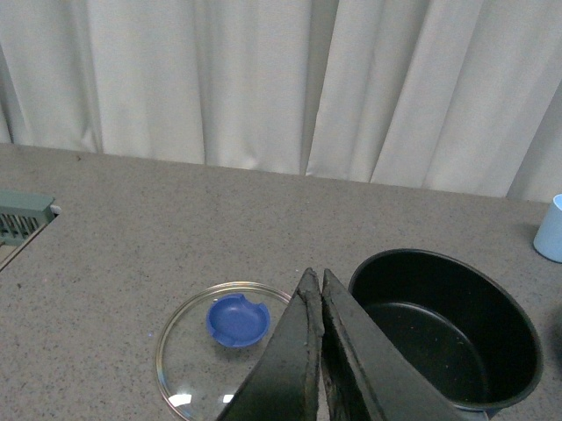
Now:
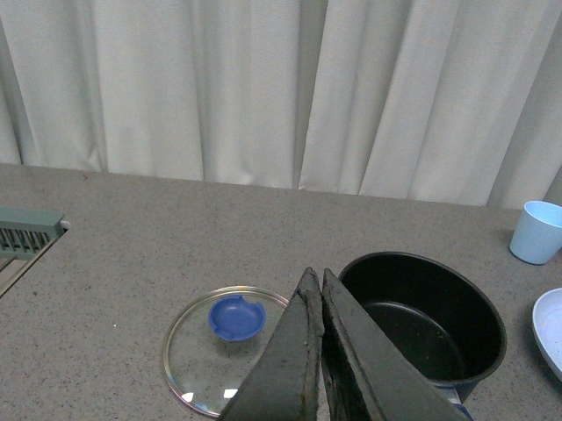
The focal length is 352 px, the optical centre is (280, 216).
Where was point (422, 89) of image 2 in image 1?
[446, 68]
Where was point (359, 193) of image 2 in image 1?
[371, 181]
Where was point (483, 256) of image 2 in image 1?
[504, 252]
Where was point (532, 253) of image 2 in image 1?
[559, 251]
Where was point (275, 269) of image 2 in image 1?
[280, 263]
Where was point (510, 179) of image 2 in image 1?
[534, 169]
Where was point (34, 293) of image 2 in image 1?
[18, 285]
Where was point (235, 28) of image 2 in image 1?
out of view
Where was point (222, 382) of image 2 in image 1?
[220, 391]
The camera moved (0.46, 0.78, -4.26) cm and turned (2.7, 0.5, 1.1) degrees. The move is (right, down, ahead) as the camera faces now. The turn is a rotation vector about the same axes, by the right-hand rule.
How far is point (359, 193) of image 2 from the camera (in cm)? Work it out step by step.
Match in image 1: (371, 181)
Lens distortion: small
With the camera's turn undone = (371, 181) rotated by (-2.7, -0.5, -1.1) degrees = (367, 196)
Shift in x = 367 − 359 = 8 px, too small to triangulate
Estimated depth ≈ 72.3 cm
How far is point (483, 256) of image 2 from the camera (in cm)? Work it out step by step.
Match in image 1: (504, 252)
Lens distortion: small
With the camera's turn undone = (504, 252) rotated by (-2.7, -0.5, -1.1) degrees = (502, 264)
Shift in x = 502 − 483 = 19 px
Pixels from centre = 502 − 280 = 222 px
Depth = (focal length × move right − pixels from centre × move ahead) ÷ shift = (352 × 0.46 − 222 × (-4.26)) ÷ 19 = (161.92 − (-945.72)) ÷ 19 = 1107.64 ÷ 19 = 58.3 cm
